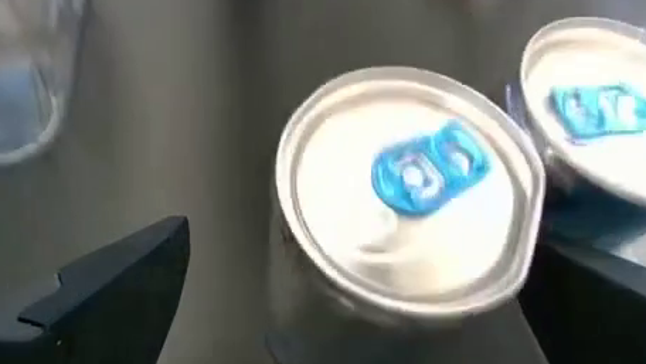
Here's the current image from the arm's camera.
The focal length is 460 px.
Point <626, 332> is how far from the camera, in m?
About 0.074 m.
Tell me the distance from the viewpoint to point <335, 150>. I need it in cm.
8.8 cm, roughly.
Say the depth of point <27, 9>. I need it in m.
It's 0.261 m away.
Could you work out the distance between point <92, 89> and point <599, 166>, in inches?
Roughly 9.4 in.
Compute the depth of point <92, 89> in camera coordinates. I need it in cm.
24.3 cm or so.
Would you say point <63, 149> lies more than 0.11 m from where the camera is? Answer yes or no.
yes
